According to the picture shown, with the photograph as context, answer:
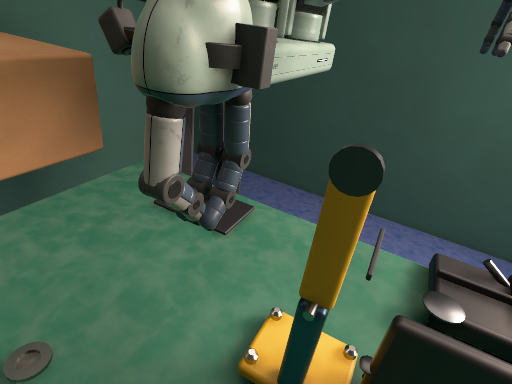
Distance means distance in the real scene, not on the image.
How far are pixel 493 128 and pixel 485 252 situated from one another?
78.6cm

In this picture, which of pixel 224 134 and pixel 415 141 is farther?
pixel 415 141

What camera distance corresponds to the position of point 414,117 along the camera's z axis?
1846 mm

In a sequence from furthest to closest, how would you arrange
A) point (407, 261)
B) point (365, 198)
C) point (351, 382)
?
1. point (407, 261)
2. point (351, 382)
3. point (365, 198)

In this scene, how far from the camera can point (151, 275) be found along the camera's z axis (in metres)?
0.474

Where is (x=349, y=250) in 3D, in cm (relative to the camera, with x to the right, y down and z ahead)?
(7.0, 4.4, 23.2)

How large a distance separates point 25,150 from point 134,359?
0.628m

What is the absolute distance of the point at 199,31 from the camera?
152 millimetres

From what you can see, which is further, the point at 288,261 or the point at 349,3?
the point at 349,3

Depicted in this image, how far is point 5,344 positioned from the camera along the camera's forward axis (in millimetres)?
356

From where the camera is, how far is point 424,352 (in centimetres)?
28.6

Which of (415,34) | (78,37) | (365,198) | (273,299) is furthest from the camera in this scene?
(415,34)

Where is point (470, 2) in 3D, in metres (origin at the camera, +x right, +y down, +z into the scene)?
(1.067, -0.943, 1.539)

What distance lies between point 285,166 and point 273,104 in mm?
471

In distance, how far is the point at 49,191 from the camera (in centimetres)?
169.9

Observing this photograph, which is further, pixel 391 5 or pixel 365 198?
pixel 391 5

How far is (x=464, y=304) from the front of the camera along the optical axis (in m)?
0.455

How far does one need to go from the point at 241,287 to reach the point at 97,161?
175.7cm

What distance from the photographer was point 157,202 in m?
0.638

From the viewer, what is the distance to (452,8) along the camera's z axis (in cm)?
157.9

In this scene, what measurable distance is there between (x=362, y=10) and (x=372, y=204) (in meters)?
1.214

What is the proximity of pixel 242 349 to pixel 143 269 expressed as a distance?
200mm

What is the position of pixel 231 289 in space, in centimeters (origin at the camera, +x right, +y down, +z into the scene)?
(-3.7, 14.8, 47.0)
